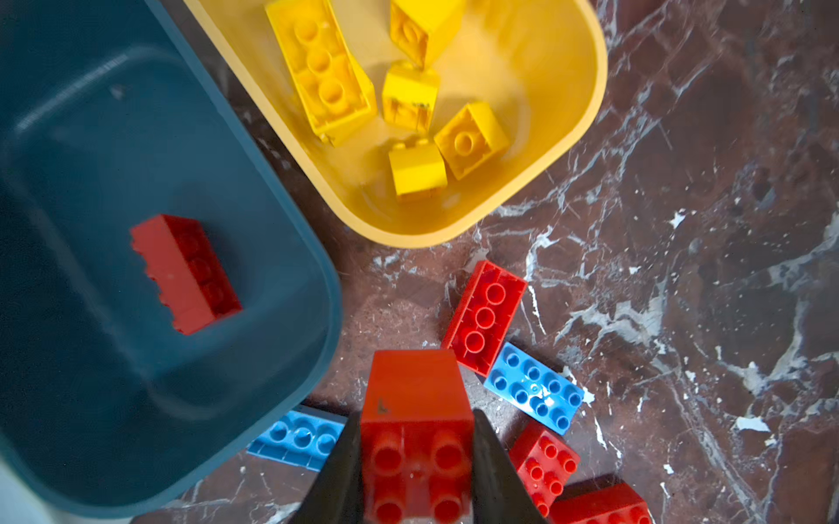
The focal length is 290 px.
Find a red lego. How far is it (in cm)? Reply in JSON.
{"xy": [173, 246], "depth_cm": 16.6}
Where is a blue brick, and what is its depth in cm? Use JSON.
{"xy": [522, 380], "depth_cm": 19.3}
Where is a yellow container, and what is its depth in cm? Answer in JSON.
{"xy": [522, 59], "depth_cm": 19.4}
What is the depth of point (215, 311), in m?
0.175
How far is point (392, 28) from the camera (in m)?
0.194
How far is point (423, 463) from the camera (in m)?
0.081
